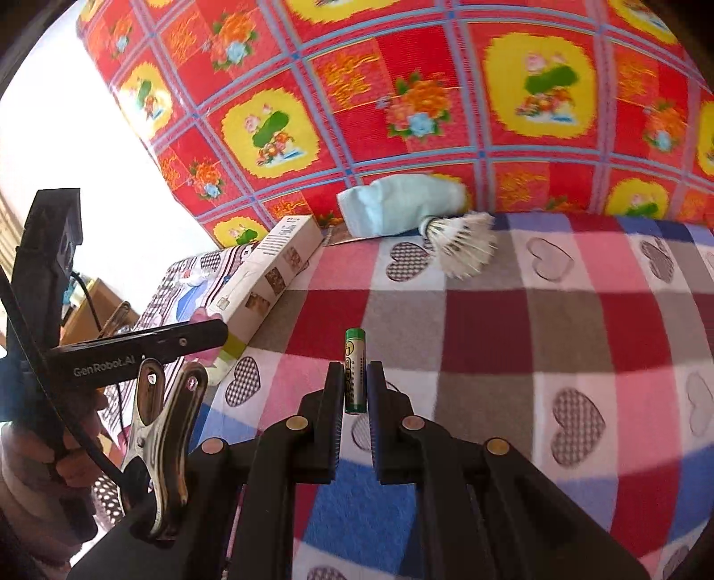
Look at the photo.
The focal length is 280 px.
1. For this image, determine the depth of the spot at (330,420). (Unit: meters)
0.084 meters
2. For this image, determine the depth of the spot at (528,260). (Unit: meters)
0.221 meters
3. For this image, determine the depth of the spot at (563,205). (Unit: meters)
0.236 meters
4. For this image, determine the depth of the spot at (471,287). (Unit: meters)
0.228 meters
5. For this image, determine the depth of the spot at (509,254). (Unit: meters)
0.234 meters
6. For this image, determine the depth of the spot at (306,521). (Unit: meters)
0.151 meters
